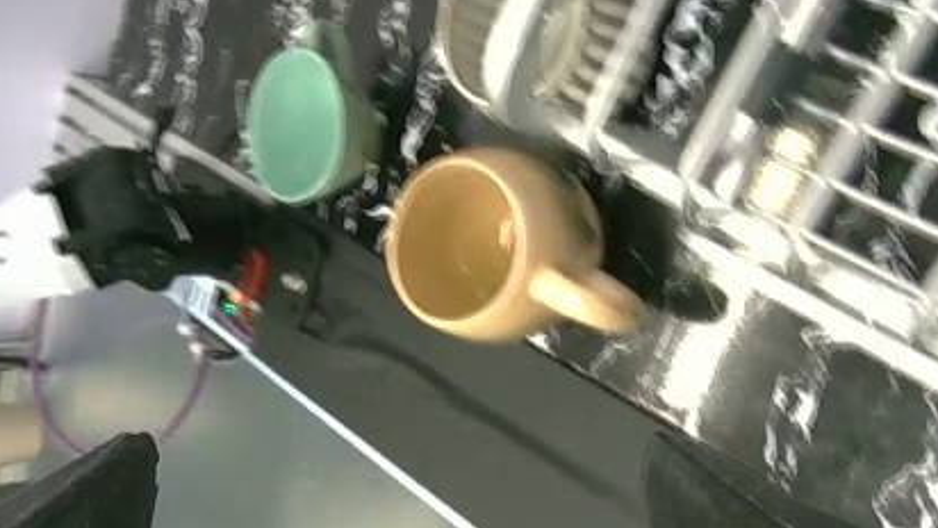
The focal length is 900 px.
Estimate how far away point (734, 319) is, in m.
0.441
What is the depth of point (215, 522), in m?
0.738
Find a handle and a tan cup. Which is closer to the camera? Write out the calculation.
Handle: at (593, 299), depth ≈ 41.0 cm
Tan cup: at (492, 253), depth ≈ 49.4 cm
Comparison: 41.0 < 49.4
Closer: handle
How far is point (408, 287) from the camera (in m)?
0.470
